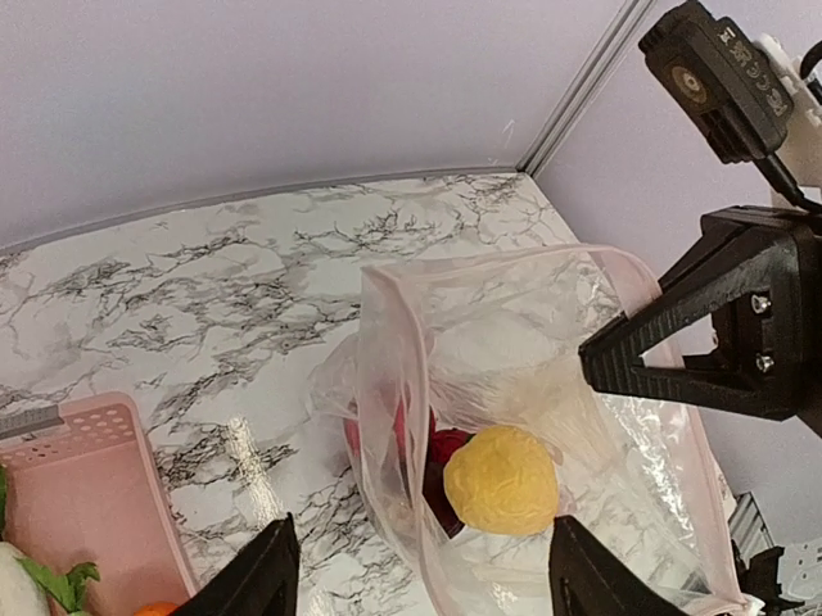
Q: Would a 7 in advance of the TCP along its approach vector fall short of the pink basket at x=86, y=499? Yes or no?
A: No.
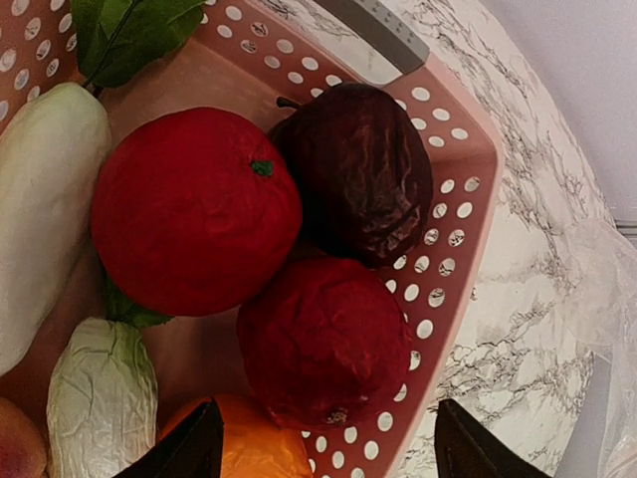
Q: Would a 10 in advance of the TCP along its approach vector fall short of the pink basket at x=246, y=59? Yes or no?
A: No.
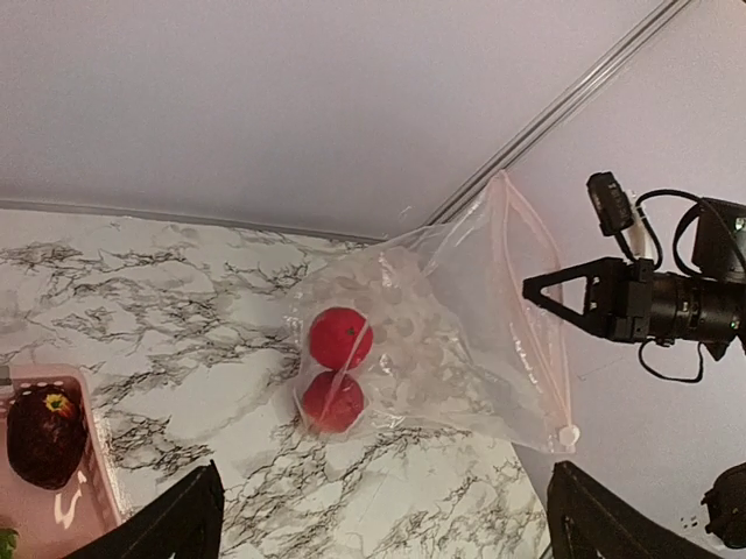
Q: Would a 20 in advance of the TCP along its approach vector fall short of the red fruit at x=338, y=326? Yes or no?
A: No.
